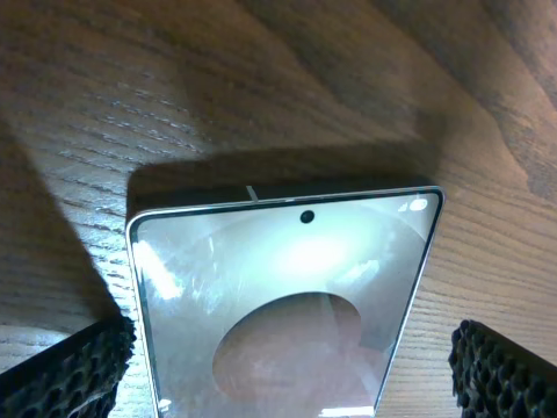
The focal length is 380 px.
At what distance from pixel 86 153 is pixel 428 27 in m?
0.077

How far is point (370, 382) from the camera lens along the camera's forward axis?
0.128 meters

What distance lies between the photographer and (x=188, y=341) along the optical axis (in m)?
0.094

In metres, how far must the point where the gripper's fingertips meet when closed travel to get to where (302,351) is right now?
0.017

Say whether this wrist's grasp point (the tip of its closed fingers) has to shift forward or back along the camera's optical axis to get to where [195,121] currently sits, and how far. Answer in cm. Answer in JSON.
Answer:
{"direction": "back", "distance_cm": 1.8}

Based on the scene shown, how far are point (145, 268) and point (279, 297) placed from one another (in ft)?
0.111

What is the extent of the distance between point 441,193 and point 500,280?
0.249 ft

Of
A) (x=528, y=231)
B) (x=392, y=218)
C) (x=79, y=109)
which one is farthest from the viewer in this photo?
(x=528, y=231)

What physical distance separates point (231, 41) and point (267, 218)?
36mm

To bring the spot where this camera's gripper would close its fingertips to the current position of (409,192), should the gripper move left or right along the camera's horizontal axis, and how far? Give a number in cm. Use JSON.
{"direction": "right", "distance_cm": 3.0}

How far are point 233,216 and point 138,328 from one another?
0.043m

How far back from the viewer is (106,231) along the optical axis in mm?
82

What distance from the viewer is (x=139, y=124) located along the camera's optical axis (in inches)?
2.89

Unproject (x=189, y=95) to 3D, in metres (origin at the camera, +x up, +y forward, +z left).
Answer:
(0.022, 0.074, 0.017)

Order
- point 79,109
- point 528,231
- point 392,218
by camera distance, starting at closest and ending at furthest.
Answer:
point 79,109
point 392,218
point 528,231

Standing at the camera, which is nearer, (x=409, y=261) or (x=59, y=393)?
(x=59, y=393)

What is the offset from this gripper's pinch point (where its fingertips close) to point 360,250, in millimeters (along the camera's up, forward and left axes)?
(23, 1, -19)

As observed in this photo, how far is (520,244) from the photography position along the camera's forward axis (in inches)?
5.47

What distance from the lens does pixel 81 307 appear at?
0.293 feet

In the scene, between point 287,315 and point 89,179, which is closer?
point 89,179

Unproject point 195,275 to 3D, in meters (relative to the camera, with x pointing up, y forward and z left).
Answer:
(-0.015, 0.086, 0.019)

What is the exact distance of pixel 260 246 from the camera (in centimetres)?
8.7

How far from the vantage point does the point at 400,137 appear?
9.6 centimetres

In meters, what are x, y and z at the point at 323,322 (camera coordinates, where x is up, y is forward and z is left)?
(-0.032, 0.106, -0.013)

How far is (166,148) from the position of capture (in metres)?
0.078

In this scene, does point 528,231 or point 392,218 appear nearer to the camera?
point 392,218

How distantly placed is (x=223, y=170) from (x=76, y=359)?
2.04 inches
